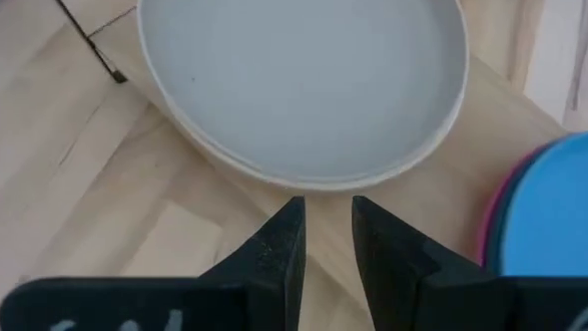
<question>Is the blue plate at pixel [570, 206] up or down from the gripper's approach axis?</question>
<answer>down</answer>
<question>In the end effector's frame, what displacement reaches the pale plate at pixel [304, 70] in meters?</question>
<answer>0.010 left; 0.032 up; 0.106 forward</answer>
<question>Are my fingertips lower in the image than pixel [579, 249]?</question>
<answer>no</answer>
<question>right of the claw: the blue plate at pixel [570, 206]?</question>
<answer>yes</answer>
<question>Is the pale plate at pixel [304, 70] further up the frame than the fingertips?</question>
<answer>yes</answer>
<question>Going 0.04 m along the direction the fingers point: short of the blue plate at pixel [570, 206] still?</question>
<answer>yes</answer>
